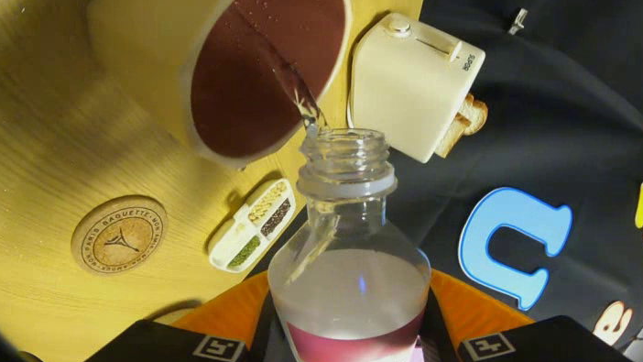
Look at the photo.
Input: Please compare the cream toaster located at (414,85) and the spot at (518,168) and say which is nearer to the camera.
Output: The cream toaster located at (414,85) is nearer the lens.
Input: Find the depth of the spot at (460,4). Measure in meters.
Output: Approximately 0.789 meters.
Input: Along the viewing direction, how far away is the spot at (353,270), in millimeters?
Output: Its depth is about 94 millimeters.
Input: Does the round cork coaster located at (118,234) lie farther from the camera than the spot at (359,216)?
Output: Yes.
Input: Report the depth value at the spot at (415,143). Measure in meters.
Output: 0.431 meters, roughly.
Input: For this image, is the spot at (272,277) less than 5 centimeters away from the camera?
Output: No.
